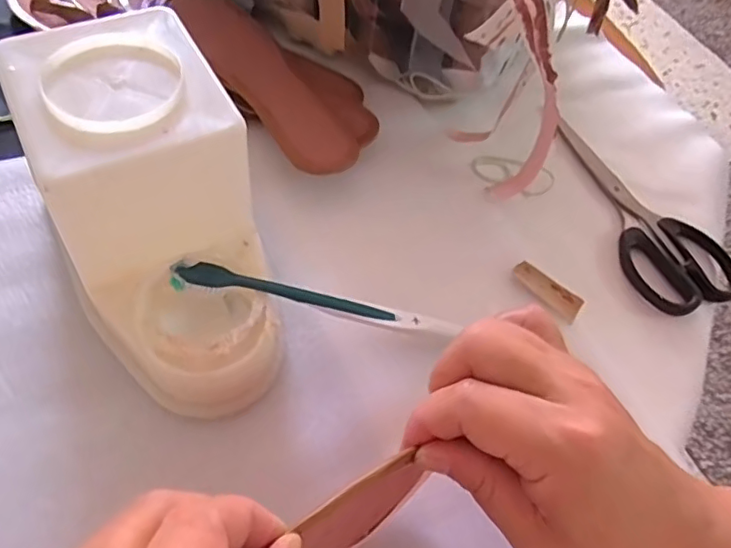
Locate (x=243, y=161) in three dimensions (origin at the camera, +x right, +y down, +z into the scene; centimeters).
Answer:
(-6.4, -5.9, 29.6)

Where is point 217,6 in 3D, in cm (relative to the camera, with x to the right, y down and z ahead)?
(-12.3, -22.2, 46.7)

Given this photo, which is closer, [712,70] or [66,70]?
[66,70]

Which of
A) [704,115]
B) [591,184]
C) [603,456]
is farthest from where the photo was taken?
[704,115]

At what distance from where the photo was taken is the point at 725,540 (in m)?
0.243

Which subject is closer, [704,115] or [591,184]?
[591,184]

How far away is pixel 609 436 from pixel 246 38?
14.96 inches

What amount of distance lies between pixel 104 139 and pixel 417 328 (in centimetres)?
18.9

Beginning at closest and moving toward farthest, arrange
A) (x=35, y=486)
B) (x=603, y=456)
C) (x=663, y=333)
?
1. (x=603, y=456)
2. (x=35, y=486)
3. (x=663, y=333)

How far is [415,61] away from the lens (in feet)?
1.450

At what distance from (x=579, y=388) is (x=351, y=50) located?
34.7 cm

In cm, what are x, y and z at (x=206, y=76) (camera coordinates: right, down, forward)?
(-8.0, -9.9, 28.2)

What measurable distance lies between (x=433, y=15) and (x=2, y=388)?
13.55 inches

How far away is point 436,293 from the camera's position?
1.251 ft

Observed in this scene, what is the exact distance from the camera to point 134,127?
25.8 cm

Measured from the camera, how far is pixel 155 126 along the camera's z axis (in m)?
0.261

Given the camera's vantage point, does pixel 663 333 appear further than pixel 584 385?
Yes

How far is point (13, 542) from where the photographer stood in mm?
249

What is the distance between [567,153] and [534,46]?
0.137 metres

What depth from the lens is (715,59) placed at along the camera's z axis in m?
1.736

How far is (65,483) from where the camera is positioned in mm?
269

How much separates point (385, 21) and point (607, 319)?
0.872 feet

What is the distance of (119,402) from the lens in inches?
11.68
